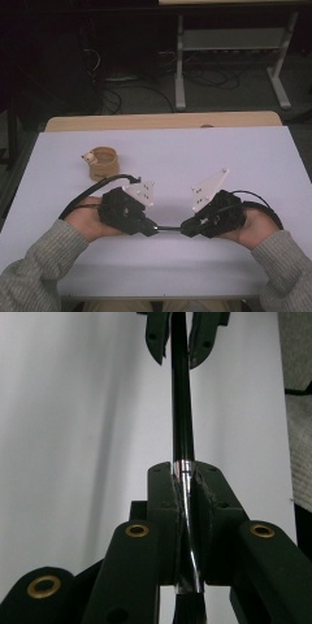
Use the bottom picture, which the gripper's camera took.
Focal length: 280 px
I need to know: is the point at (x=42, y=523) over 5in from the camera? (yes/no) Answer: Yes.
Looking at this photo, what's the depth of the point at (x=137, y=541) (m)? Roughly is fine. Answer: The depth is 0.07m.
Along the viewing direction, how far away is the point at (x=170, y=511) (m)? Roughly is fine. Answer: 0.08m or so.
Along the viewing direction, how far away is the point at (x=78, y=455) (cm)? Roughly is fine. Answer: 20cm or so.
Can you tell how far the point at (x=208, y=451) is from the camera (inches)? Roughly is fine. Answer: Maybe 8in.
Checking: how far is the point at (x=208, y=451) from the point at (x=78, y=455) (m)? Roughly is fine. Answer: Just about 0.10m.
